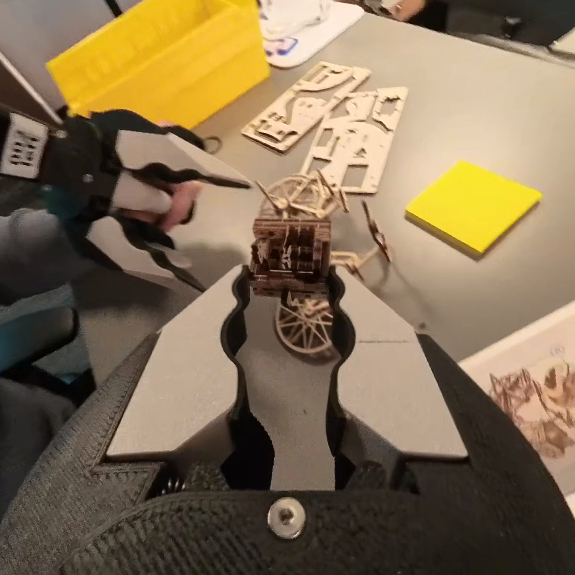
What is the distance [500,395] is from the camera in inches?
7.20

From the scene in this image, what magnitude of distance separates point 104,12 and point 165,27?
231.9 cm

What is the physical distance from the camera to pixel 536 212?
0.881ft

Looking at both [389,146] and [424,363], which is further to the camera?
[389,146]

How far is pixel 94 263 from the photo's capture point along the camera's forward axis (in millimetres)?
376

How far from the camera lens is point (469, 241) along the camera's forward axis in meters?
0.266

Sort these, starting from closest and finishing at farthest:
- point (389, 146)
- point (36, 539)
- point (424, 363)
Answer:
point (36, 539), point (424, 363), point (389, 146)

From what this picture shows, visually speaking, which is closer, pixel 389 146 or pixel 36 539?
pixel 36 539

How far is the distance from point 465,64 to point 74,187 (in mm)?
441

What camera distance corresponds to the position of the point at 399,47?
44.3 cm

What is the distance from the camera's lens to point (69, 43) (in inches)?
85.25

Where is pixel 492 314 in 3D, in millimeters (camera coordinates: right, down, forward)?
(155, 21, 238)

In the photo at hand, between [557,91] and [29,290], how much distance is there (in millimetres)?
607

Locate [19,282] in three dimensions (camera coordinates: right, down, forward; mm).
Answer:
(-299, -5, 358)

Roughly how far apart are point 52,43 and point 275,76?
2.538 metres

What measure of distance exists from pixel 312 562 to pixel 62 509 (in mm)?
44

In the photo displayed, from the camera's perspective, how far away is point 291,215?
309mm

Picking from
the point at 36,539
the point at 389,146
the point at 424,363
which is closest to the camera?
the point at 36,539

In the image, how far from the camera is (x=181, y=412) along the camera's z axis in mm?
71

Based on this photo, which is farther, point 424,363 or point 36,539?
point 424,363

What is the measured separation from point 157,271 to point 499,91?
399 mm

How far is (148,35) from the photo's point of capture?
54.6 cm

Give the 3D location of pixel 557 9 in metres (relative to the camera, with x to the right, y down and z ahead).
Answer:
(0.331, -0.339, 0.399)
